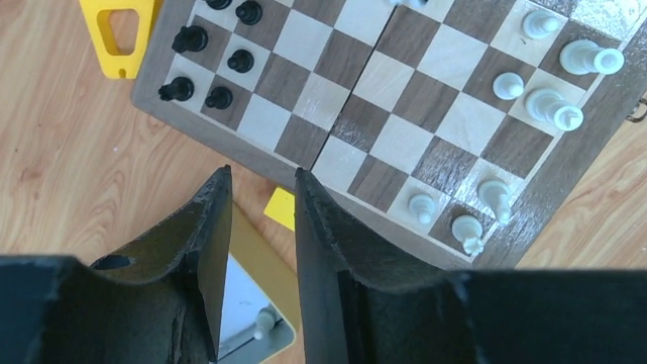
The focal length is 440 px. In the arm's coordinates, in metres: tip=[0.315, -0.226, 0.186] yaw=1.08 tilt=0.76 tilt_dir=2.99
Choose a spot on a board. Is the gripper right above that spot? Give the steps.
Board: at (367, 106)
Spot straight below the gripper: (330, 114)
Offset right in the picture ≈ 0.024 m
Offset up in the picture ≈ 0.007 m
Picture right, in the arm's axes = (cos(yaw), sin(yaw)) = (cos(1.08), sin(1.08)) = (0.471, 0.882)
Picture up, in the arm's axes = (-sin(yaw), cos(yaw)) = (-0.882, 0.471)
Move = offset right · picture right + offset up · picture up = 0.024 · (0.471, 0.882) + 0.007 · (-0.882, 0.471) = (0.005, 0.024) m
New position = tip + move = (0.315, -0.226) + (0.005, 0.024) = (0.320, -0.202) m
Distance to move = √(0.005² + 0.024²) = 0.025 m
Lined up (within 0.02 m)? 0.025 ≥ 0.02, so no
